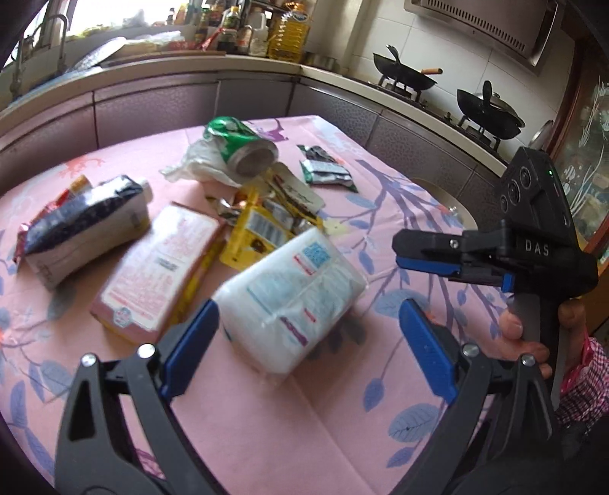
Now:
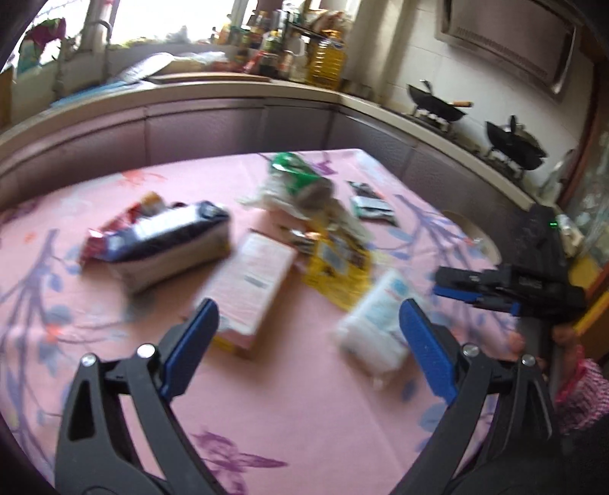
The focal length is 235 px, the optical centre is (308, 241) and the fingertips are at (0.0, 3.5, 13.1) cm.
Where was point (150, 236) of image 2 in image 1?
[61, 221]
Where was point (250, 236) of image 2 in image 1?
[168, 210]
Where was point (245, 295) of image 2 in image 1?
[153, 281]
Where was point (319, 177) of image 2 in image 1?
[258, 138]
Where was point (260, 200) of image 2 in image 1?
[186, 168]
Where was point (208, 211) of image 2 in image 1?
[121, 185]
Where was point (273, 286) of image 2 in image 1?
[187, 268]
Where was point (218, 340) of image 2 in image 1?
[125, 338]
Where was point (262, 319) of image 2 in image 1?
[170, 310]
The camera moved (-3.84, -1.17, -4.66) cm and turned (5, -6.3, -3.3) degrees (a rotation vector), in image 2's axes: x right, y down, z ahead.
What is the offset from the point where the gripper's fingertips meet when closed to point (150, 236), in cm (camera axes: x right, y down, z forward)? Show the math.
Same point in image 1: (61, 221)
Lens distortion: too large to triangulate
Depth: about 16.7 cm
Right of the camera: about -13.4 cm
Down from the camera: about -0.4 cm
From the fingertips = (right, down, depth) - fingertips = (-13.4, -0.4, 16.7) - (0.0, 3.5, 13.1) = (-13.4, -3.9, 3.6) cm
Would closing now pinch that exact spot? no
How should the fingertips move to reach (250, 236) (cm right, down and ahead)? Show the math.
Same point in image 1: (168, 210)
Lens distortion: too large to triangulate
Depth: about 23.3 cm
Right of the camera = (x - centre x) * depth / focal length = (250 - 308) * 23.3 / 235 = -5.8 cm
Down from the camera = (y - centre y) * depth / focal length = (236 - 241) * 23.3 / 235 = -0.5 cm
From the fingertips = (right, down, depth) - fingertips = (-5.8, -0.5, 23.3) - (0.0, 3.5, 13.1) = (-5.8, -4.0, 10.2) cm
Would closing now pinch that exact spot? no
